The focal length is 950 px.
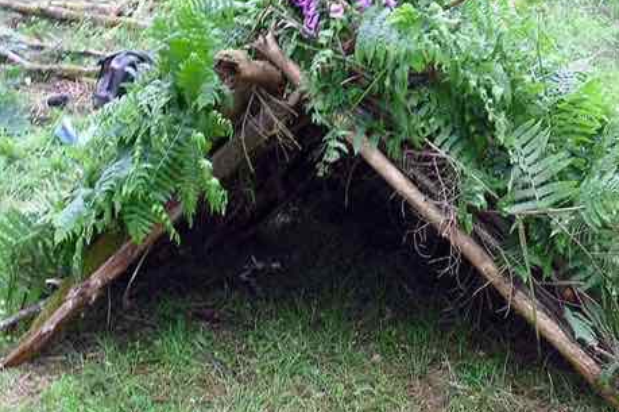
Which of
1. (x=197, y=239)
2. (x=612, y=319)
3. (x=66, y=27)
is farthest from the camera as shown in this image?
(x=66, y=27)

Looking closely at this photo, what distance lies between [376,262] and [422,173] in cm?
91

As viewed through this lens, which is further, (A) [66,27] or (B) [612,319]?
(A) [66,27]

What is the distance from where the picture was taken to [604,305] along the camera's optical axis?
3.85m

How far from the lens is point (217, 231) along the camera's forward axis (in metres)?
4.75

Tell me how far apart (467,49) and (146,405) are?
74.8 inches

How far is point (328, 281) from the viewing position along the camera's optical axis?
458cm

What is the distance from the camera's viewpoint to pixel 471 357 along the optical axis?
162 inches

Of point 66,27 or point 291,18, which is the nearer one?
point 291,18

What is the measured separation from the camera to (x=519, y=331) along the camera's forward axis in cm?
425

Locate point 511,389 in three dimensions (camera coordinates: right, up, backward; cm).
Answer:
(84, -76, -395)

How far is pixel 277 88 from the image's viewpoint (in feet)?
13.2

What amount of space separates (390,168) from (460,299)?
874mm

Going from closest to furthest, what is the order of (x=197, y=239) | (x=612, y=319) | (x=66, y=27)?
(x=612, y=319)
(x=197, y=239)
(x=66, y=27)

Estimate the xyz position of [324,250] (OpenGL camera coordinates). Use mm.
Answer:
(75, -221, -4783)

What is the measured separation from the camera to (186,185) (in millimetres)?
3765

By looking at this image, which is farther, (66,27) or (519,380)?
(66,27)

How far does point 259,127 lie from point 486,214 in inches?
39.9

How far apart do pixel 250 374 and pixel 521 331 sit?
1.22m

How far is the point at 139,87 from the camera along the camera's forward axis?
4098 mm

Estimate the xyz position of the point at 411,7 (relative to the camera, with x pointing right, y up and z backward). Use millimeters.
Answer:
(396, 767, -3638)

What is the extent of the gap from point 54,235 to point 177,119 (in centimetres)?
75

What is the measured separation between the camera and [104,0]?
7994 millimetres
